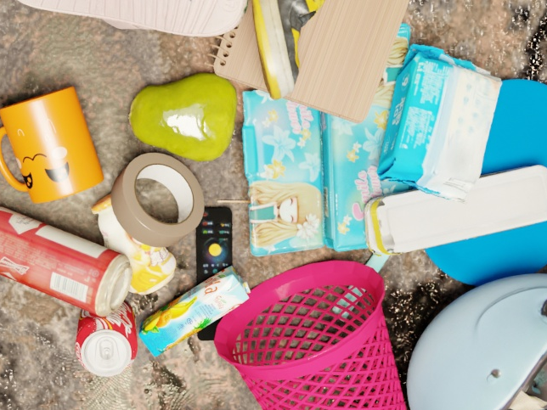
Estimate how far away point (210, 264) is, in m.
0.858
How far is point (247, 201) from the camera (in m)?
0.842
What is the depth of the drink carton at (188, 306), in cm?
84.6
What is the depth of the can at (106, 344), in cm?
83.2
